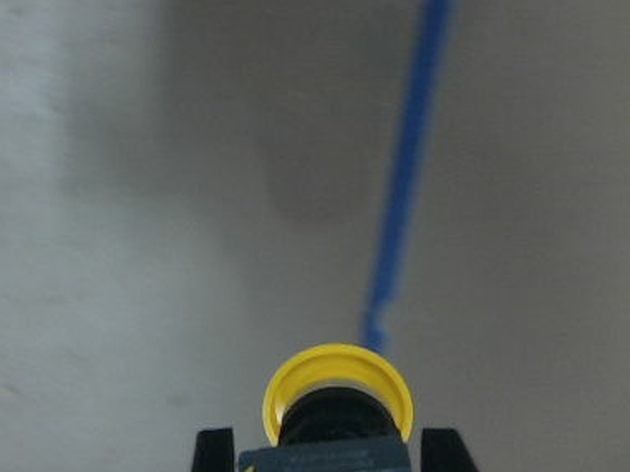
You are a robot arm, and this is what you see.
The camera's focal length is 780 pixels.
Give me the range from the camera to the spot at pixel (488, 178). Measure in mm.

275 mm

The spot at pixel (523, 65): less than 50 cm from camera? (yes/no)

yes

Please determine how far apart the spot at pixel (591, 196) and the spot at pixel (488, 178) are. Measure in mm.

41 mm

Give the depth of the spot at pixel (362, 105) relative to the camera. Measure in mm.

255 mm

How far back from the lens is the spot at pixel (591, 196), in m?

0.286 m

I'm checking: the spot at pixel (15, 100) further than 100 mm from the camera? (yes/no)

yes

